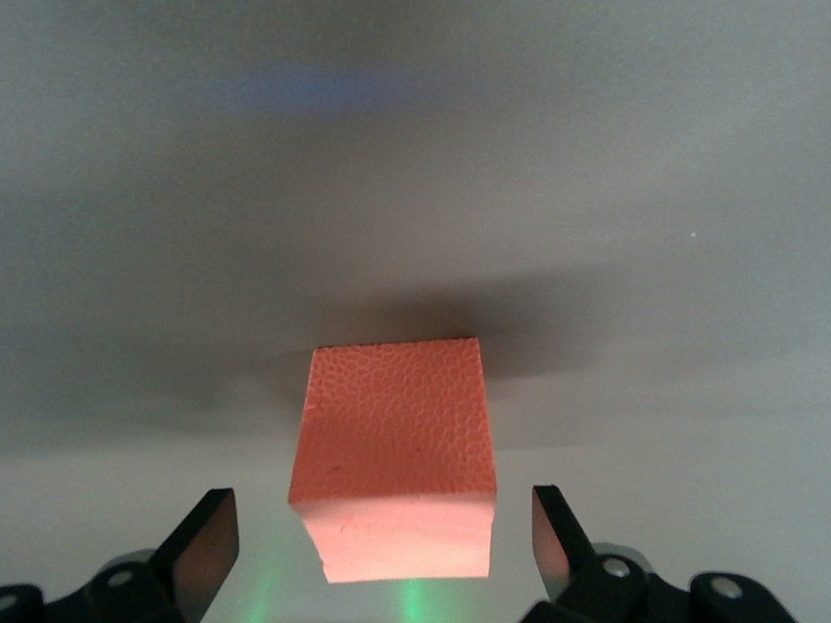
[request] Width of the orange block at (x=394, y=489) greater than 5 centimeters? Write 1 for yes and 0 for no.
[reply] 1
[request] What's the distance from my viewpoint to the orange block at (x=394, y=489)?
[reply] Maybe 14.7 centimeters.
